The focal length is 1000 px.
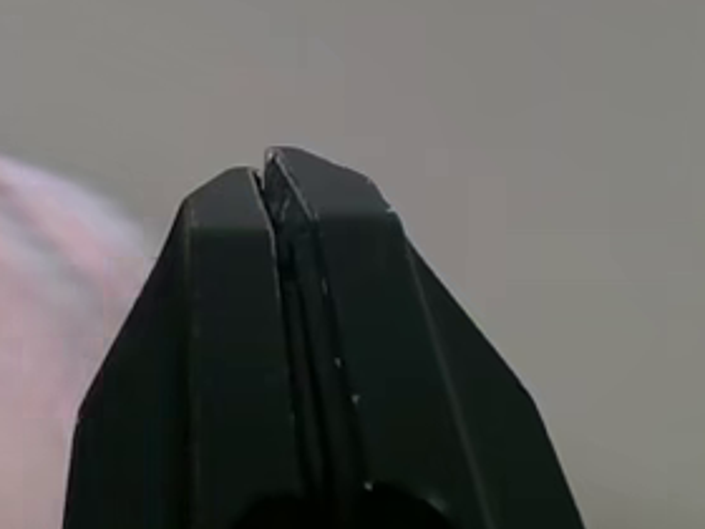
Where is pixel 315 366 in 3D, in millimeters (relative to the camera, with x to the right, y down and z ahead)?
(-3, 7, 68)

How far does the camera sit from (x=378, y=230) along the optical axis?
78 millimetres

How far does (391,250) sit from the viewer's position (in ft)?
0.25

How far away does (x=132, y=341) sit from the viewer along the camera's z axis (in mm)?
72

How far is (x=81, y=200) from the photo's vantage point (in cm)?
26.7

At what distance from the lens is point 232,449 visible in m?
0.06

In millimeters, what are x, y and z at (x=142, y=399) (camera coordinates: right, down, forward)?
(-14, 9, 67)

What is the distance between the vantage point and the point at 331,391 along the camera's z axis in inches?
2.62

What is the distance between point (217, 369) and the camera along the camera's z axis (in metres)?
0.07

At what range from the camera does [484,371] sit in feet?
0.23

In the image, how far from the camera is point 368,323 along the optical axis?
0.07 meters

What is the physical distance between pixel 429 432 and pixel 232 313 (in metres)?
0.02

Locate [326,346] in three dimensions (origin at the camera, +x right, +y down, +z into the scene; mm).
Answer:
(-2, 5, 69)
